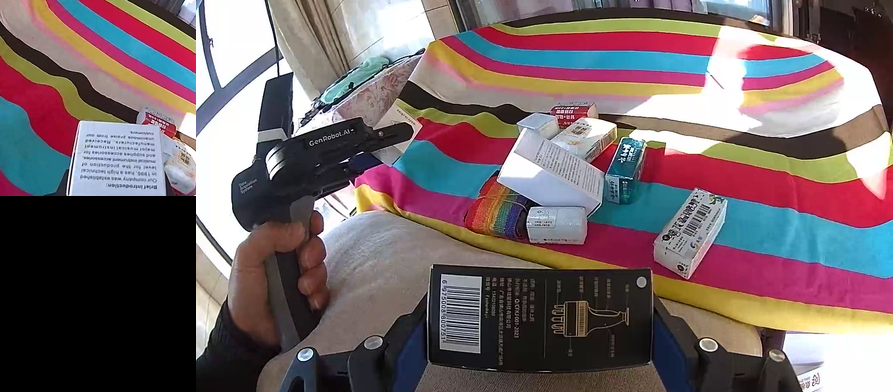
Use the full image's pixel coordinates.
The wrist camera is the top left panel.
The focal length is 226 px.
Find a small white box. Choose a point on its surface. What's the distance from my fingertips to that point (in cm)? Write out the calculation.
Where the fingertips would meet: pixel (114, 176), depth: about 13.1 cm
Small white box: pixel (118, 170), depth: about 9.2 cm
Ahead = object depth - fingertip depth = 9.2 - 13.1 = -3.9 cm
Right of the fingertips: about 0.2 cm
Down from the fingertips: about -1.3 cm
Distance = sqrt(ahead^2 + right^2 + down^2) = sqrt((-3.9)^2 + 0.2^2 + (-1.3)^2) = 4.1 cm
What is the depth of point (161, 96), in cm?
46.9
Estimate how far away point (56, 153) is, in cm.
23.1
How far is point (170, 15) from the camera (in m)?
0.576
